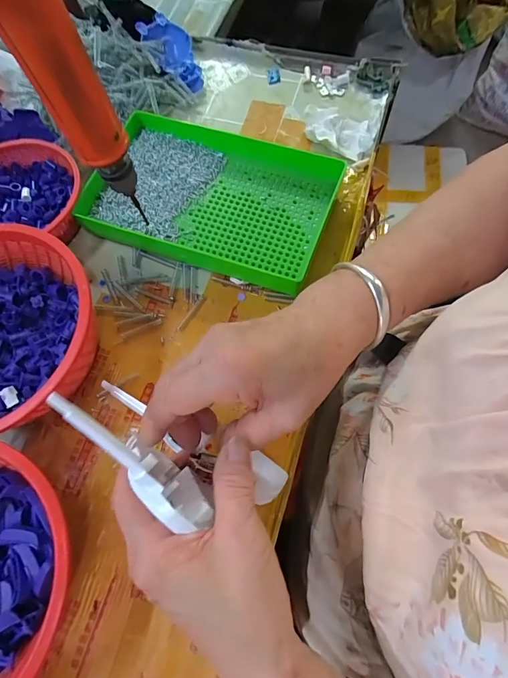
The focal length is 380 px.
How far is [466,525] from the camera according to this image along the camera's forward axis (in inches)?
7.24

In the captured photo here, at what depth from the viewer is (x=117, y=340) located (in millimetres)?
367

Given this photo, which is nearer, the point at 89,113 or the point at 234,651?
the point at 234,651

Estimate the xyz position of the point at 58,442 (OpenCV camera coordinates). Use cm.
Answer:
(-17.2, 9.2, 33.8)

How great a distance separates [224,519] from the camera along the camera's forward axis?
0.665ft

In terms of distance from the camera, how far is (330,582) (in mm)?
292

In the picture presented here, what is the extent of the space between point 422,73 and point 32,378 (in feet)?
4.320

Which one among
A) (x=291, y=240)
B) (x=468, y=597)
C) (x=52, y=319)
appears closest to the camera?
(x=468, y=597)

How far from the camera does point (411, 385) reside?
0.254 metres

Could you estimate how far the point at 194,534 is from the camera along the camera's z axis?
0.666 feet

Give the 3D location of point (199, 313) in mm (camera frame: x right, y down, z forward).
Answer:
(-53, -25, 371)

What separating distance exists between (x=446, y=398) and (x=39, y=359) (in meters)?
0.319

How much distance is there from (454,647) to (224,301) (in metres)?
0.293

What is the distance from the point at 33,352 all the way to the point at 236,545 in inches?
9.98

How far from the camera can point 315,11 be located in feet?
5.648

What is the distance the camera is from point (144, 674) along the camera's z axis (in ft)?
0.905

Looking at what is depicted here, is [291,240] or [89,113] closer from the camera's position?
[89,113]

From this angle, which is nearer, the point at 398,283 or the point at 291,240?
the point at 398,283

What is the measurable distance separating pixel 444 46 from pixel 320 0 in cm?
98.4

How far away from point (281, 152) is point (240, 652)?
40.3 centimetres

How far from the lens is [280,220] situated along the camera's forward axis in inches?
15.47

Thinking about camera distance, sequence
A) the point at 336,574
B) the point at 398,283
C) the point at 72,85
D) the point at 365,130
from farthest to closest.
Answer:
the point at 365,130 > the point at 336,574 > the point at 398,283 > the point at 72,85

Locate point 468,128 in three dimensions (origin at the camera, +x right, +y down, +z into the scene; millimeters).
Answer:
(742, -730, 1327)
